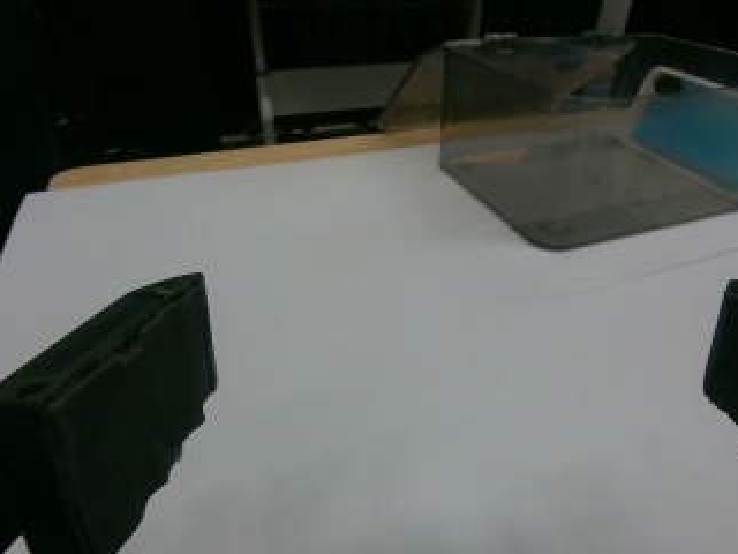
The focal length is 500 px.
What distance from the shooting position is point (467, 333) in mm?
258

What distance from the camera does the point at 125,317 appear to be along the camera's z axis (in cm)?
7.8

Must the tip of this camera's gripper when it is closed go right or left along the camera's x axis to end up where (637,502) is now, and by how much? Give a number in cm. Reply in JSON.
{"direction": "right", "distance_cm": 8.1}

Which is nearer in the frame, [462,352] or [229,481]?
[229,481]

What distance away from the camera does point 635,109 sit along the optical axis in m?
0.27

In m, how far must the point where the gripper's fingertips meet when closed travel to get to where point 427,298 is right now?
0.17

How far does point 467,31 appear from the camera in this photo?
1837 mm

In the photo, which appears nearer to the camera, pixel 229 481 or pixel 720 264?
pixel 229 481

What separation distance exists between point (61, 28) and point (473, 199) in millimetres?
1616

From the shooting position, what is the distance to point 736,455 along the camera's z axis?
0.631 ft

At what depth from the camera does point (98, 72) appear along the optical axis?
1580 millimetres

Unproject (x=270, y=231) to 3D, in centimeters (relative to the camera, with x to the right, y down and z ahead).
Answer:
(-6.5, -3.0, 34.4)

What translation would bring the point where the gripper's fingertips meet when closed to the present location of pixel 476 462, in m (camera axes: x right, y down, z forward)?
(0.023, 0.066, 0.083)

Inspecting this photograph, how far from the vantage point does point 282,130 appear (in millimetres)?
1799

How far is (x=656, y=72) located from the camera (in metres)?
0.45

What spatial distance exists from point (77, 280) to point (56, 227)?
0.239 ft

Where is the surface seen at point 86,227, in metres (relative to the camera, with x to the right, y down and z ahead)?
(-0.188, -0.033, 0.352)

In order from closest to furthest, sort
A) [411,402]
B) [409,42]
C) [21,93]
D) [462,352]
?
[411,402]
[462,352]
[21,93]
[409,42]

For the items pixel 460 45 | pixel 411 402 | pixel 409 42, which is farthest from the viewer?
pixel 409 42

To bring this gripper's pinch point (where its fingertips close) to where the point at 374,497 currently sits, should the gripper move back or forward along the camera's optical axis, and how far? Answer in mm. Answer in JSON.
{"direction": "forward", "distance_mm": 73}

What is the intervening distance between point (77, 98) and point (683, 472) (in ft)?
6.11

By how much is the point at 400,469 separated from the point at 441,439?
0.072 feet

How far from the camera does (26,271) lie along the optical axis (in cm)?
31.1

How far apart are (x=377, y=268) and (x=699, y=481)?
194mm

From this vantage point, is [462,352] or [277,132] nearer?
[462,352]

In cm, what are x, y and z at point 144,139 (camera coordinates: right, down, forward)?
(-72.7, -44.7, 169.5)

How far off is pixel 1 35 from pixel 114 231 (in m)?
1.21
